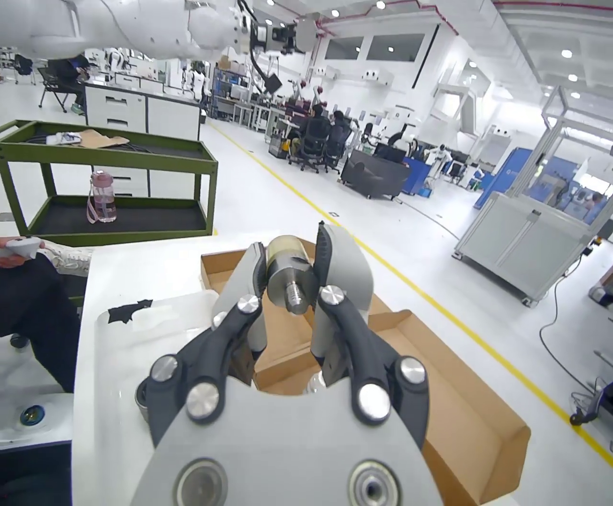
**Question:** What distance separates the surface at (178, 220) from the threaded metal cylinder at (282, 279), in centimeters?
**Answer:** Somewhere around 115.5 centimeters.

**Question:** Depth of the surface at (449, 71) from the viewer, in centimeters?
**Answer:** Around 465.4 centimeters.

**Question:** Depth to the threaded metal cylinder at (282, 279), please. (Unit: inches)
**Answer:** Somewhere near 4.4 inches.

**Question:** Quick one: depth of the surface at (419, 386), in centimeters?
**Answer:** Close to 6.4 centimeters.

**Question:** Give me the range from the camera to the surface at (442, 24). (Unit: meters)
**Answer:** Roughly 4.370 meters from the viewpoint.

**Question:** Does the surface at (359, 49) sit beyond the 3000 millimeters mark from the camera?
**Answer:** yes

